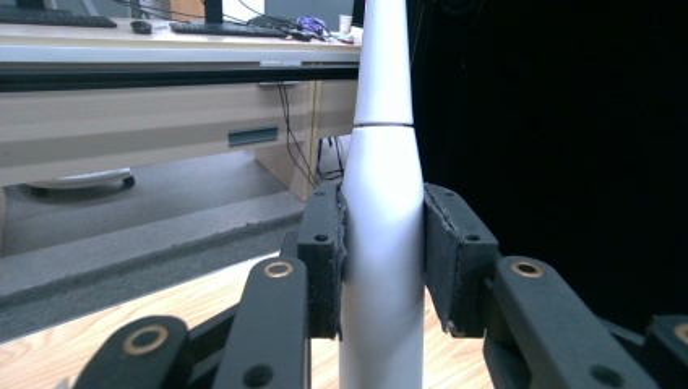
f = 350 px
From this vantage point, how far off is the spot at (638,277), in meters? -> 0.554m
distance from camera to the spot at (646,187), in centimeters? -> 51.7cm
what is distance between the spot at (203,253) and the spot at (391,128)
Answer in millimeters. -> 1373mm
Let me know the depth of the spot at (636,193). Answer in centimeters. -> 52.9cm
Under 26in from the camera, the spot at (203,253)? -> nope
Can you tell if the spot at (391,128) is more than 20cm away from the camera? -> nope
